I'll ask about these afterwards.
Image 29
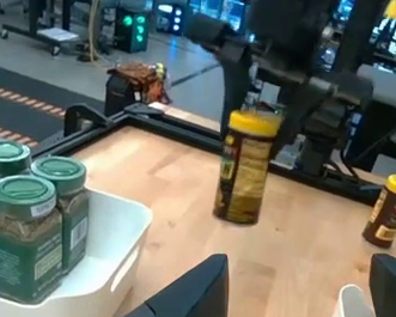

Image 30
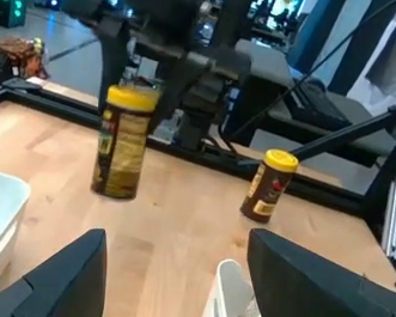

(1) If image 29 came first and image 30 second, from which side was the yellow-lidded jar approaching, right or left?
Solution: right
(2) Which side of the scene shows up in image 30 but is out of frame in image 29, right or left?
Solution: right
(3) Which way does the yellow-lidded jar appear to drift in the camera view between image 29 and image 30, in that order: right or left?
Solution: left
